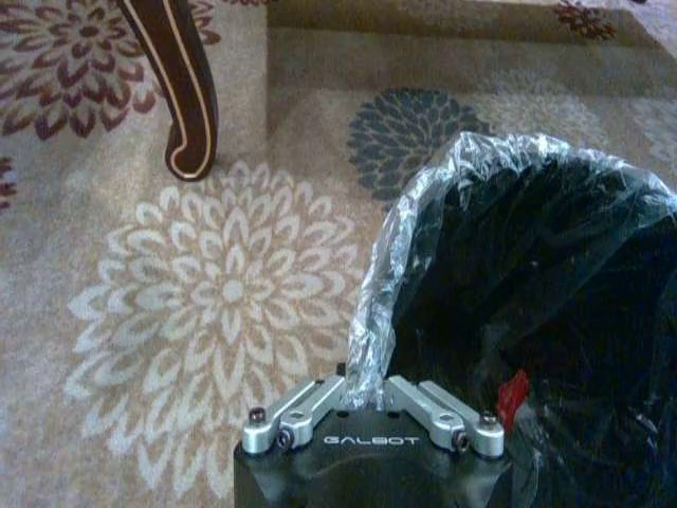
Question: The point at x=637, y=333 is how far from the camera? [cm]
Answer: The depth is 22 centimeters.

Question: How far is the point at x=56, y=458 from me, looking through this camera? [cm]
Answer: Maybe 40 centimeters.

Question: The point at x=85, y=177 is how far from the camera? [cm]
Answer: It's roughly 60 centimeters from the lens.

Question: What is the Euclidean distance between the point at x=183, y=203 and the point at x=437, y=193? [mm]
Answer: They're about 522 millimeters apart.

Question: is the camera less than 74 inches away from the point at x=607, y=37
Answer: yes

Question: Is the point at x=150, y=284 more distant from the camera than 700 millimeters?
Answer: no

